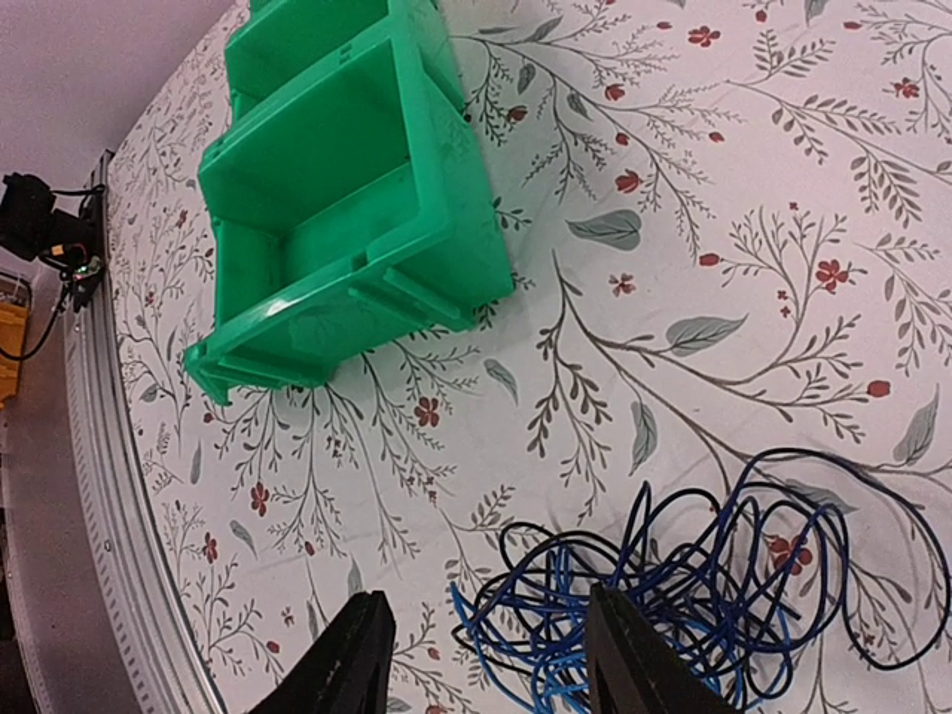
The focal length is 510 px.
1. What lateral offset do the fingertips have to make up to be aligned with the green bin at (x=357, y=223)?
68mm to the left.
